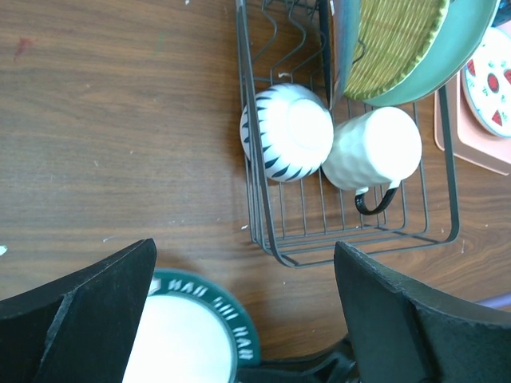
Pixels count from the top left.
Which way must the cream mug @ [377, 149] move to be centred horizontally in the photo, right or left? left
With the plate @ [196, 334] as the fixed target, is the cream mug moved down or up in the image? down
From the camera's view, does the cream mug sit to the right or to the left of the plate @ [196, 334]? right
Would the cream mug be narrow enough to fit between fingers spread 26 cm apart? (Y/N) Y.
